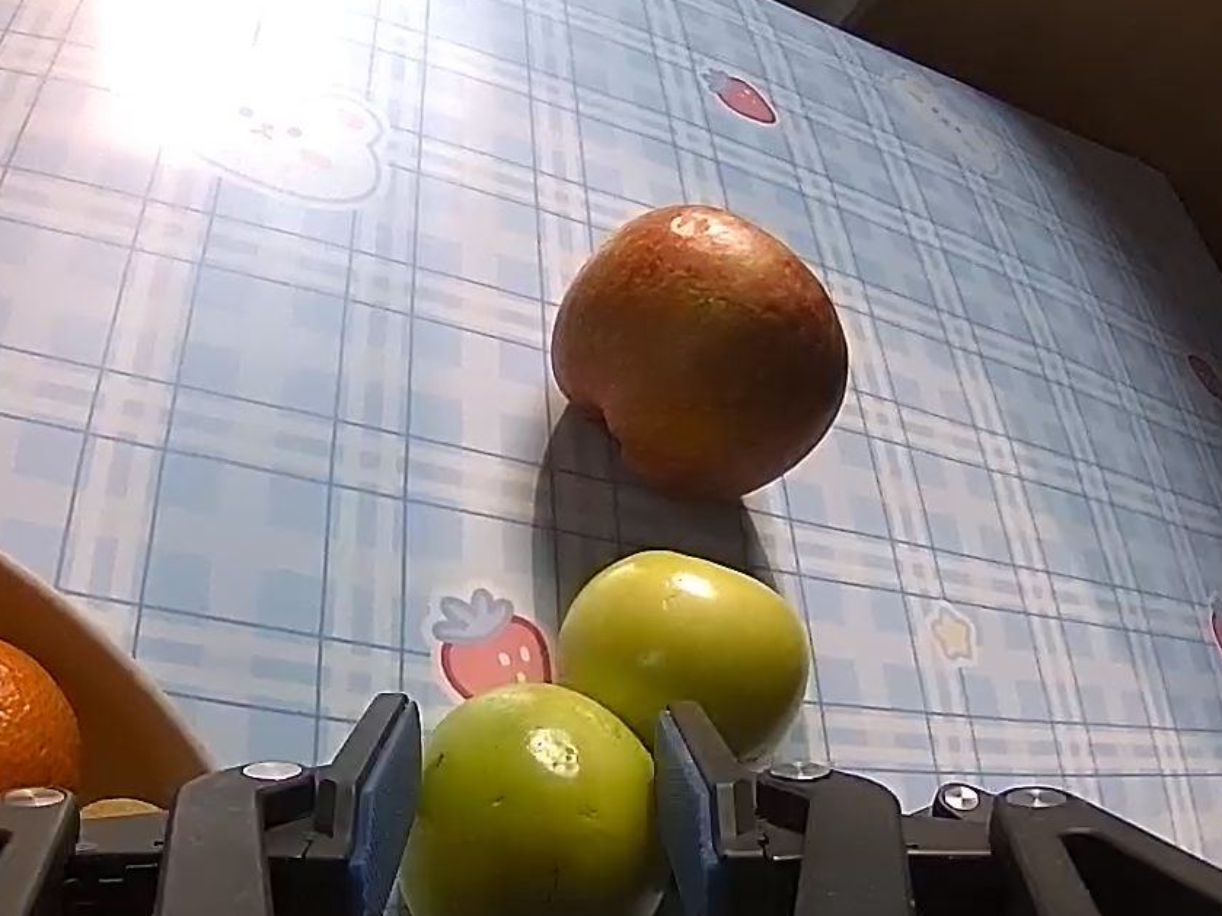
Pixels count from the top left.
In this wrist-camera shot, is the orange-rimmed bowl at (x=0, y=567) to the right or the left of the reddish-brown fruit at (x=699, y=345)? Left.
Destination is the reddish-brown fruit at (x=699, y=345). Moving the green fruit at (x=533, y=819) there: closer to the camera or farther from the camera? Farther.
Which horizontal direction in the frame leads the green fruit at (x=533, y=819) to the orange-rimmed bowl at (x=0, y=567)? Left.
